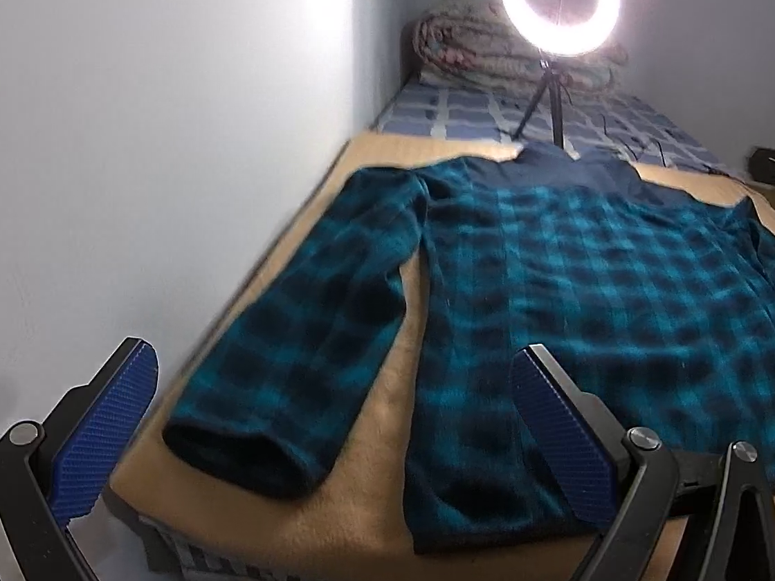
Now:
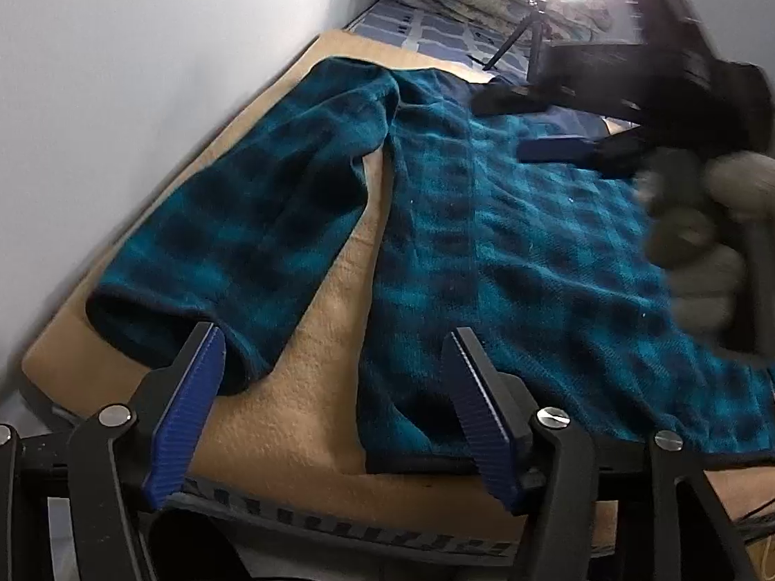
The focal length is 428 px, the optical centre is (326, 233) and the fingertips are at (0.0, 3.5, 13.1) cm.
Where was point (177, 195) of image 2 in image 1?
[235, 327]
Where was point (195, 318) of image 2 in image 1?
[257, 440]
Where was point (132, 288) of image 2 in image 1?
[201, 418]
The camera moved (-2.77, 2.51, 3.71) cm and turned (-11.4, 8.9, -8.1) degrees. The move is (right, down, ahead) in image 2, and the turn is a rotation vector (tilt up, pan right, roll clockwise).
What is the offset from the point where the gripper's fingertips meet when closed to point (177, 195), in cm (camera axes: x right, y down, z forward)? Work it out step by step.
Same point in image 1: (235, 327)
Lens distortion: too large to triangulate
Estimated depth: about 31.4 cm
Right of the camera: about -11.4 cm
Down from the camera: about -2.9 cm
Offset = (right, down, depth) - fingertips = (-11.4, -2.9, 31.4) - (0.0, 3.5, 13.1) = (-11.4, -6.4, 18.3) cm
Is that point where the fingertips would close? no
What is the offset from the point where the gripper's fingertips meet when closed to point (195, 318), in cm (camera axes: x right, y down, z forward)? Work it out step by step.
Same point in image 1: (257, 440)
Lens distortion: too large to triangulate
Estimated depth: about 23.2 cm
Right of the camera: about -7.5 cm
Down from the camera: about 4.9 cm
Offset = (right, down, depth) - fingertips = (-7.5, 4.9, 23.2) - (0.0, 3.5, 13.1) = (-7.5, 1.4, 10.1) cm
Is that point where the fingertips would close? no
